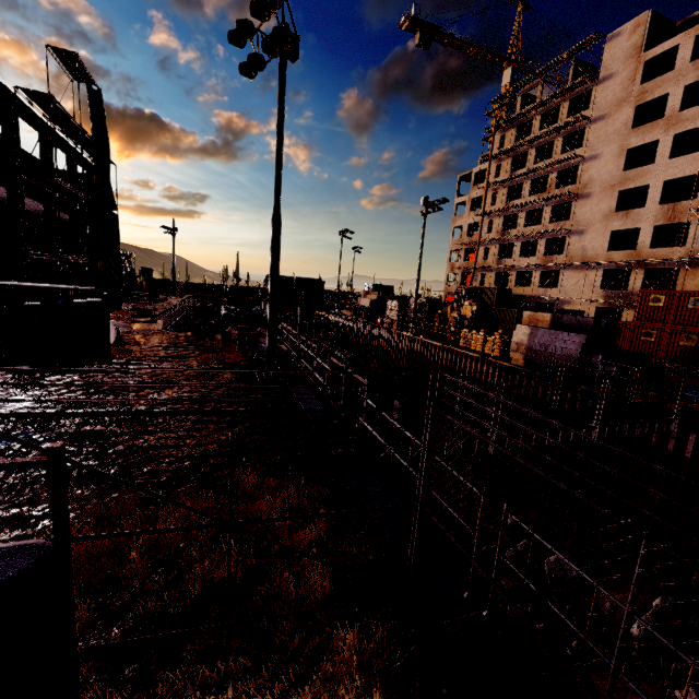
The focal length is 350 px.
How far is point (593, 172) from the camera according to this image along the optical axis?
128 feet

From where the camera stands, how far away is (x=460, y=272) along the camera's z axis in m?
60.2

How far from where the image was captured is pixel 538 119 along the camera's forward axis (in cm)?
4569

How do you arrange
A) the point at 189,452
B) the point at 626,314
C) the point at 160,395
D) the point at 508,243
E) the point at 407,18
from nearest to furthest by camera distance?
the point at 189,452
the point at 160,395
the point at 626,314
the point at 508,243
the point at 407,18

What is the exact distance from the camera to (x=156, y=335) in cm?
1933

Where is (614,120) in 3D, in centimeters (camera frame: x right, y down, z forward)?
(2797, -2416, 3691)

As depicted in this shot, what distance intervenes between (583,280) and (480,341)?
26.0 meters

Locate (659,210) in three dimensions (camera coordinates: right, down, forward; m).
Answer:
(29.26, -13.16, 33.03)

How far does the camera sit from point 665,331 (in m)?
25.7

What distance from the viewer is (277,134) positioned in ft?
37.6

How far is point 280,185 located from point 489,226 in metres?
47.4

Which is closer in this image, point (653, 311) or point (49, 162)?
point (49, 162)

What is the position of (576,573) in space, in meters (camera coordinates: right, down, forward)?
(8.07, 7.99, 12.45)

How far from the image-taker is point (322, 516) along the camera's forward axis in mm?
3520

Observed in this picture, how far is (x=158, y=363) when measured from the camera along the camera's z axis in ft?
47.3

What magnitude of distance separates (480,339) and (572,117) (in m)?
37.1

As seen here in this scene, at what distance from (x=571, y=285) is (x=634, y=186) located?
1100 centimetres

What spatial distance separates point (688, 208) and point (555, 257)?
516 inches

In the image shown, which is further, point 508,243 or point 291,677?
point 508,243

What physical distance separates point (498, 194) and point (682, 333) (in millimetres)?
35039

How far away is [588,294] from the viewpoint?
39281 millimetres

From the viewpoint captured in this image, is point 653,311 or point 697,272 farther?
point 697,272

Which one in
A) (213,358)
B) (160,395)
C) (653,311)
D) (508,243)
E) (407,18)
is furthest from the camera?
(407,18)
